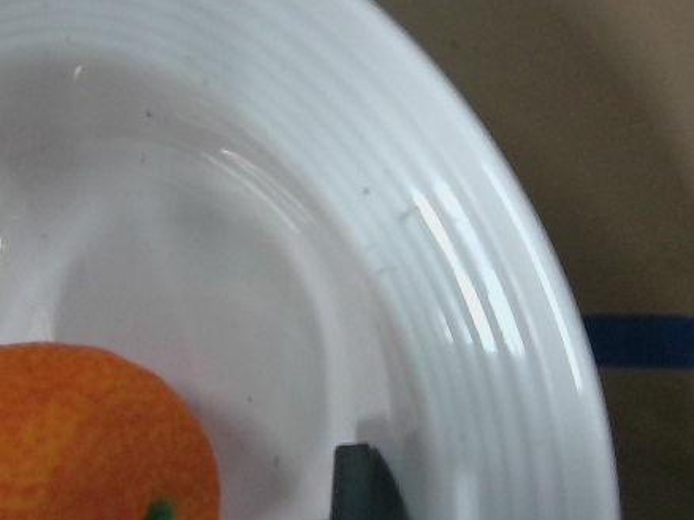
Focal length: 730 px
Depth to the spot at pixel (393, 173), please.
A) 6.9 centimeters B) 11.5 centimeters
B) 11.5 centimeters
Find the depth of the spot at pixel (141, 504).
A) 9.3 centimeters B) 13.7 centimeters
B) 13.7 centimeters
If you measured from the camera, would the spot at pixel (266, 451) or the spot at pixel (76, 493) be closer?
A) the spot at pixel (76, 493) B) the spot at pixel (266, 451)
A) the spot at pixel (76, 493)
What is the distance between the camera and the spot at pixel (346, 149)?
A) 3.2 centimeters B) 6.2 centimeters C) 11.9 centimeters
C) 11.9 centimeters
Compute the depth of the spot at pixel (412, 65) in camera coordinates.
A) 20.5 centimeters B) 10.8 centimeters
B) 10.8 centimeters
